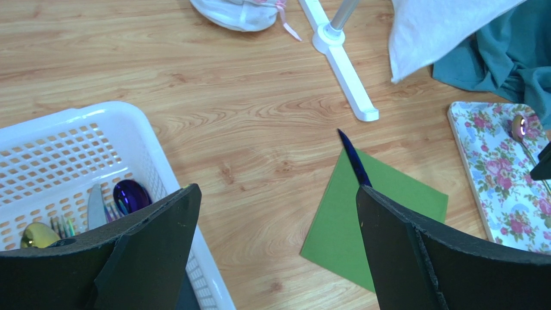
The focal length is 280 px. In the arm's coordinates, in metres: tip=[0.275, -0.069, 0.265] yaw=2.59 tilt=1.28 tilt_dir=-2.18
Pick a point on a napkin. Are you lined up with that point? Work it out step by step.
Napkin: pixel (343, 230)
Spot straight below the gripper: (243, 243)
Gap right in the picture ≈ 0.148 m
Gap up in the picture ≈ 0.024 m
Picture right, in the arm's axes = (cos(yaw), sin(yaw)) = (cos(2.59), sin(2.59)) = (-0.852, 0.524)
Picture up, in the arm's axes = (-sin(yaw), cos(yaw)) = (-0.524, -0.852)
Move = gap right × picture right + gap up × picture up = 0.148 × (-0.852, 0.524) + 0.024 × (-0.524, -0.852) = (-0.139, 0.057) m
New position = tip + move = (0.275, -0.069) + (-0.139, 0.057) = (0.136, -0.012) m
Length of the move = √((-0.139)² + 0.057²) = 0.150 m
Lined up (within 0.02 m)? 0.150 ≥ 0.02, so no
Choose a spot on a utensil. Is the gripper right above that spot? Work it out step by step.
Utensil: pixel (353, 158)
Spot straight below the gripper: (243, 243)
Gap right in the picture ≈ 0.173 m
Gap up in the picture ≈ 0.142 m
Picture right, in the arm's axes = (cos(yaw), sin(yaw)) = (cos(2.59), sin(2.59)) = (-0.852, 0.524)
Picture up, in the arm's axes = (-sin(yaw), cos(yaw)) = (-0.524, -0.852)
Move = gap right × picture right + gap up × picture up = 0.173 × (-0.852, 0.524) + 0.142 × (-0.524, -0.852) = (-0.222, -0.030) m
New position = tip + move = (0.275, -0.069) + (-0.222, -0.030) = (0.053, -0.099) m
Length of the move = √((-0.222)² + (-0.030)²) = 0.224 m
Lined up (within 0.02 m)? 0.224 ≥ 0.02, so no
